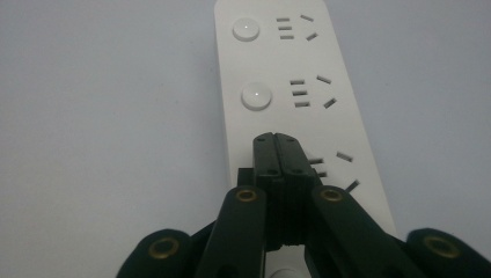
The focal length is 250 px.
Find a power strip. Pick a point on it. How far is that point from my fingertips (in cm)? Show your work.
Where the fingertips would meet: pixel (265, 153), depth ≈ 11.2 cm
Power strip: pixel (288, 96), depth ≈ 12.4 cm
Ahead = object depth − fingertip depth = 12.4 − 11.2 = 1.2 cm
Right of the fingertips ≈ 1.3 cm
Down from the fingertips ≈ -2.7 cm
Total distance = √(ahead² + right² + down²) = √(1.2² + 1.3² + (-2.7)²) = 3.2 cm
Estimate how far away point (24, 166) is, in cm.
13.5
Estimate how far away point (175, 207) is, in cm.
13.3
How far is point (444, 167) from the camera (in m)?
0.15
